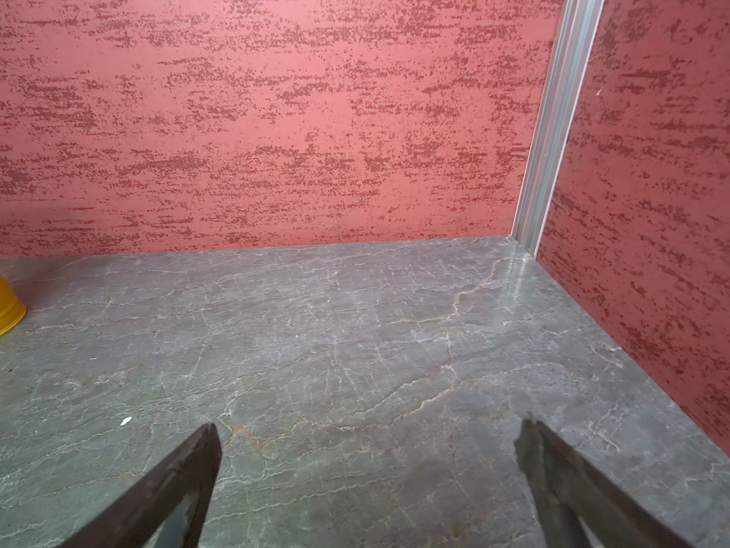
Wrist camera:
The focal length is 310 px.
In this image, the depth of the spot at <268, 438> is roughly 23.7 cm.
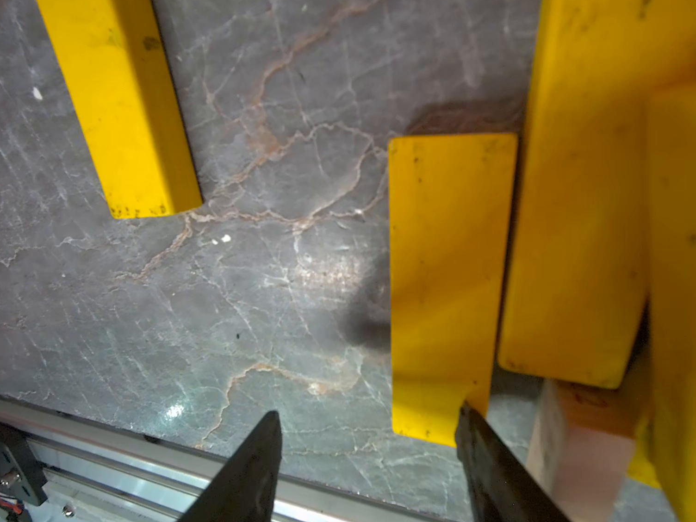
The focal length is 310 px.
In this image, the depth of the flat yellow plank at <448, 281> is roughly 7.9 cm.
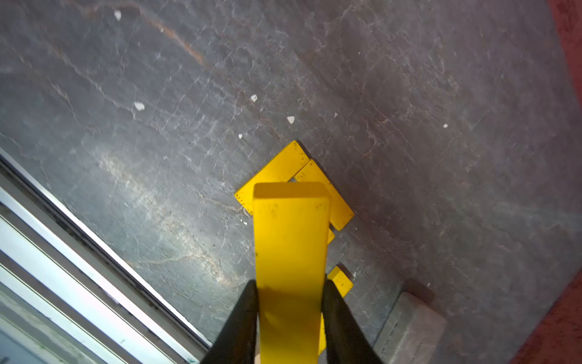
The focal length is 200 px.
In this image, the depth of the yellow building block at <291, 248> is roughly 8.2 cm.
